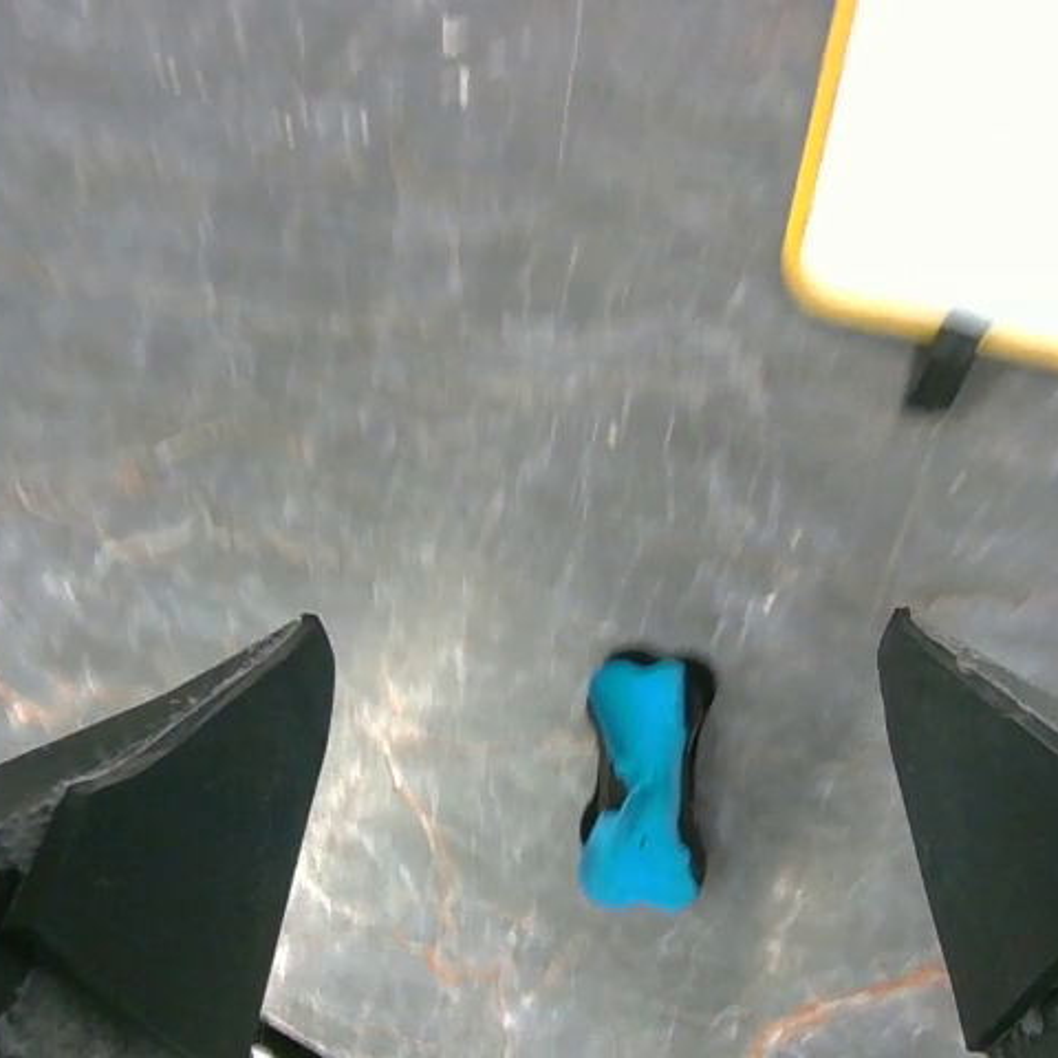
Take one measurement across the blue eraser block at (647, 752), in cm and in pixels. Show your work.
Real size ≈ 7.5 cm
Endpoints: (638, 906), (653, 653)
Size in pixels = √((653 - 638)² + (906 - 653)²) = 253 px
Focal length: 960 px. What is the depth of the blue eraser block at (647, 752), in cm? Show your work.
Depth = focal length · real size / size in pixels = 960 · 7.5 / 253 = 28.5 cm
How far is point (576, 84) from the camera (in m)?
0.370
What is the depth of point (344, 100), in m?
0.380
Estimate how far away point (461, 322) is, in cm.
35.2
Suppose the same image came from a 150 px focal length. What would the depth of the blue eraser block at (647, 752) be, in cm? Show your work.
Depth = focal length · real size / size in pixels = 150 · 7.5 / 253 = 4.4 cm
